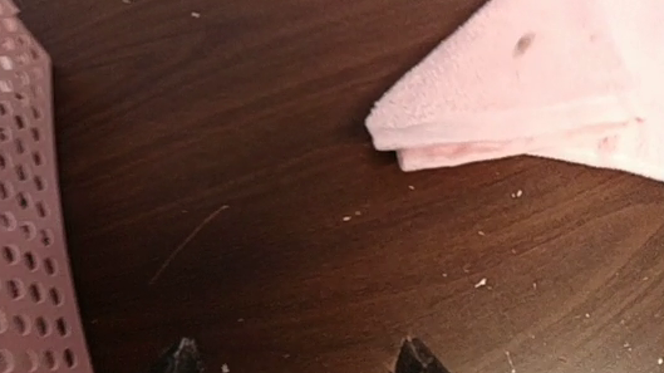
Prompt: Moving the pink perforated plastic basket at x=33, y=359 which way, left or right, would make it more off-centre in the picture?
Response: left

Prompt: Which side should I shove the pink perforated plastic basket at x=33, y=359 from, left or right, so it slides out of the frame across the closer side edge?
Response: right

